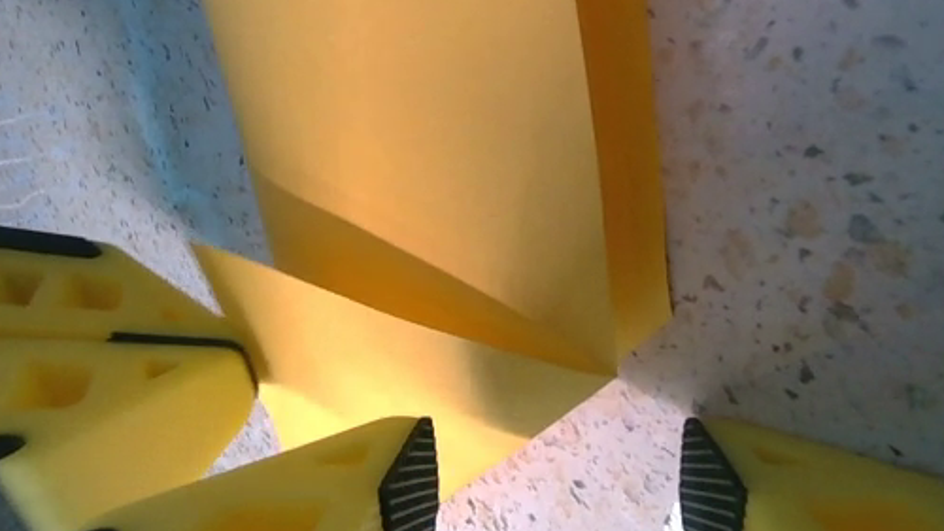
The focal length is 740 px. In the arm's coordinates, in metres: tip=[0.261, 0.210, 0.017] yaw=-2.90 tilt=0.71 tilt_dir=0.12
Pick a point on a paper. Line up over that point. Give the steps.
Paper: pixel (414, 38)
Spot straight below the gripper: (613, 406)
Offset right in the image: about -0.028 m
Offset up in the image: about 0.048 m
Image right, in the arm's axes = (cos(yaw), sin(yaw)) = (cos(-2.90), sin(-2.90)) = (-0.971, -0.239)
Image up, in the arm's axes = (-sin(yaw), cos(yaw)) = (0.239, -0.971)
Move = offset right * image right + offset up * image up = -0.028 * (-0.971, -0.239) + 0.048 * (0.239, -0.971) = (0.039, -0.040) m
Target = tip + move = (0.261, 0.210) + (0.039, -0.040) = (0.300, 0.170) m
Distance to move = sqrt(0.039^2 + (-0.040)^2) = 0.056 m
Lined up already (within 0.02 m)? 0.056 >= 0.02, so no
